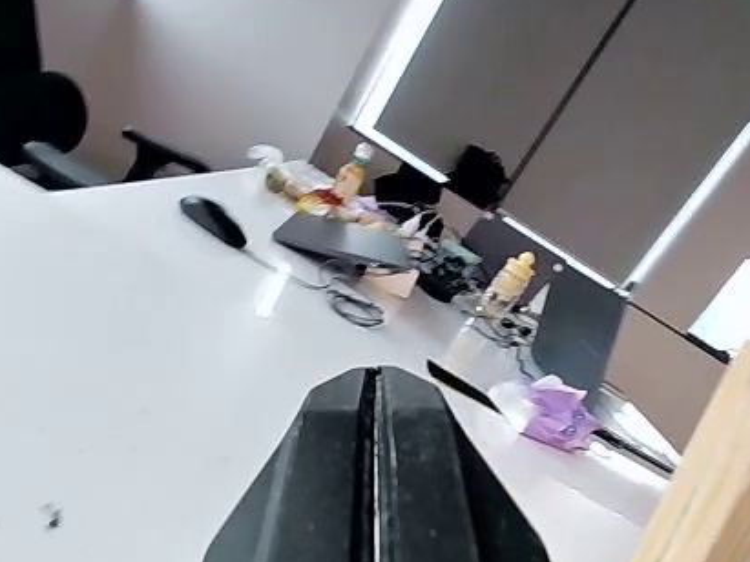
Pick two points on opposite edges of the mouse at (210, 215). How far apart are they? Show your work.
Physical size ≈ 10.0 cm
Endpoints: (185, 197), (246, 241)
Apparent size = √((246 − 185)² + (241 − 197)²) = 75 px
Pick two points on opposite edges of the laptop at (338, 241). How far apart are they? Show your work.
Physical size ≈ 23.9 cm
Endpoints: (277, 229), (408, 255)
Apparent size = √((408 − 277)² + (255 − 229)²) = 134 px
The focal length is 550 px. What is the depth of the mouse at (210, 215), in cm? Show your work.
Distance from the camera = focal length × physical size / apparent size = 550 × 10.0 / 75 = 73.3 cm
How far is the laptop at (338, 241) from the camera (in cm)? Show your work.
Distance from the camera = focal length × physical size / apparent size = 550 × 23.9 / 134 = 98.1 cm
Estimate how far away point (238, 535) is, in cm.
6.4
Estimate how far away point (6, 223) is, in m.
0.461
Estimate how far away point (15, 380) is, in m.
0.316
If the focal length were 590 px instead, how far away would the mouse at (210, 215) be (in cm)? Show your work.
Distance from the camera = focal length × physical size / apparent size = 590 × 10.0 / 75 = 78.7 cm
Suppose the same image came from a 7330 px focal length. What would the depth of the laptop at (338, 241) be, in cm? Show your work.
Distance from the camera = focal length × physical size / apparent size = 7330 × 23.9 / 134 = 1307.4 cm
